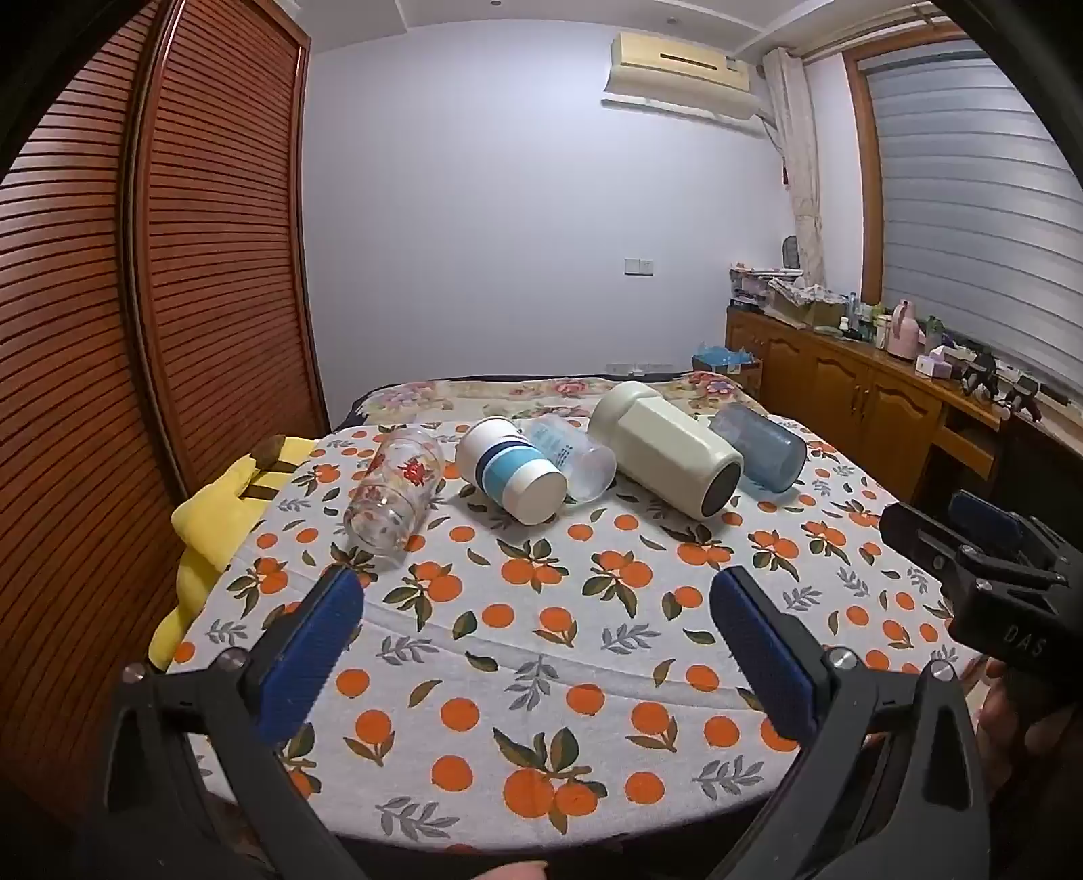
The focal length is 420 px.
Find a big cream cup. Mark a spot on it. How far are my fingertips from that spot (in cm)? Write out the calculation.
Where the fingertips would meet: pixel (536, 558), depth ≈ 13.1 cm
Big cream cup: pixel (667, 447), depth ≈ 33.4 cm
Forward = object depth − fingertip depth = 33.4 − 13.1 = 20.3 cm
Right of the fingertips ≈ 10.8 cm
Down from the fingertips ≈ -3.6 cm
Straight-line distance = √(forward² + right² + down²) = √(20.3² + 10.8² + (-3.6)²) = 23.3 cm
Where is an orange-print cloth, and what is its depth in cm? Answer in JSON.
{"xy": [542, 650], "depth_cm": 22.6}
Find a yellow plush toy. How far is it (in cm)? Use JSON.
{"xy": [217, 515], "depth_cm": 43.2}
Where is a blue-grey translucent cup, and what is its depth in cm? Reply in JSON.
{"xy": [765, 447], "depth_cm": 36.5}
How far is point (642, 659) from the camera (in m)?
0.218
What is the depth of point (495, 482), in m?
0.332
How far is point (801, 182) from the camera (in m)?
1.576
